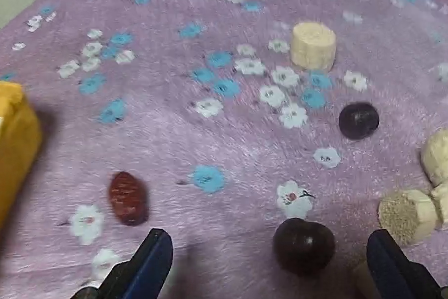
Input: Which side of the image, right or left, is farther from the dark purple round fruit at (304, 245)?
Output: left
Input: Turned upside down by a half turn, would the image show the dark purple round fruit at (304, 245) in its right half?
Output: no
